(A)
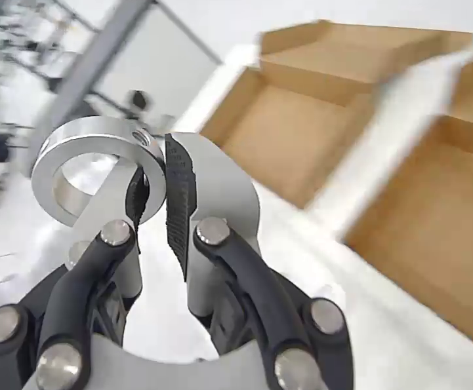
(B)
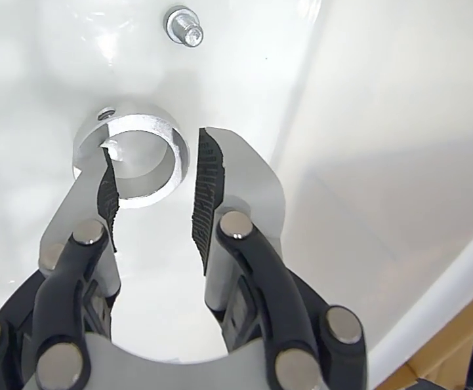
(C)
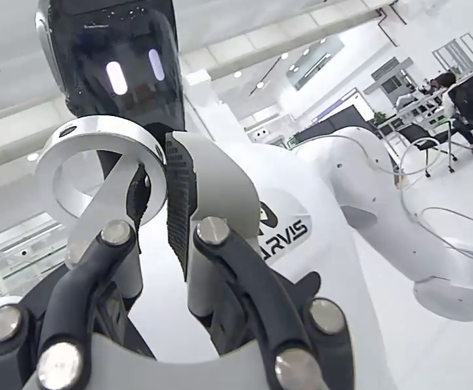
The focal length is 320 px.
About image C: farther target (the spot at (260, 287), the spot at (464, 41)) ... the spot at (464, 41)
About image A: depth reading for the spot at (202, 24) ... 100 in
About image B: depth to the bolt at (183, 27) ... 4 in
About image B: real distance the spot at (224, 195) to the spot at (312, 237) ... 6 in
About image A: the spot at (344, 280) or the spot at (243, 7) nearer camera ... the spot at (344, 280)
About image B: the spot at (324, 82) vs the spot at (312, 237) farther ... the spot at (312, 237)
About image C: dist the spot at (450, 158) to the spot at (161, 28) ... 156 in
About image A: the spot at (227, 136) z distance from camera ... 30 in
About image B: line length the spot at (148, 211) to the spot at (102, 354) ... 5 in
